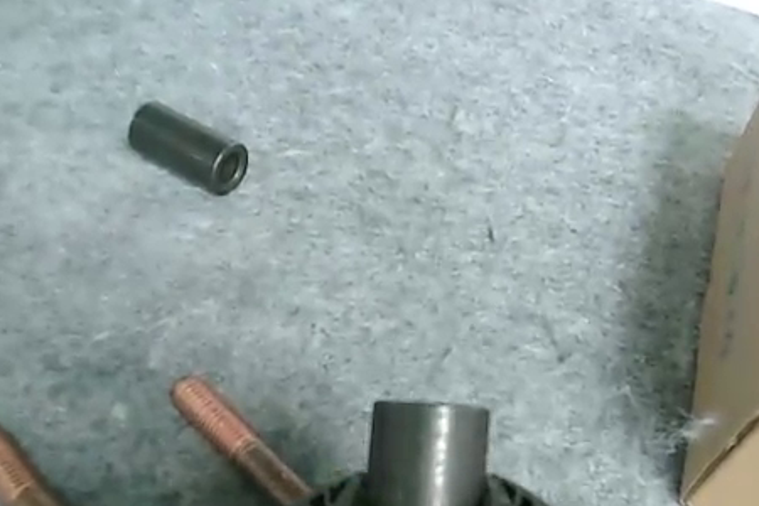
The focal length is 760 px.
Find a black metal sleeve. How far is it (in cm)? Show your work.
Location: (184, 147)
Edge pixels: (175, 172), (200, 124)
Size in the image = √((200 - 175)² + (172 - 124)²) = 54 px
Real size ≈ 1.7 cm
Depth = focal length × real size / size in the image = 760 × 1.7 / 54 = 23.9 cm
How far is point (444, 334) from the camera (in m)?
0.226
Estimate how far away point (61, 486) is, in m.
0.181
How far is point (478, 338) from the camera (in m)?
0.228
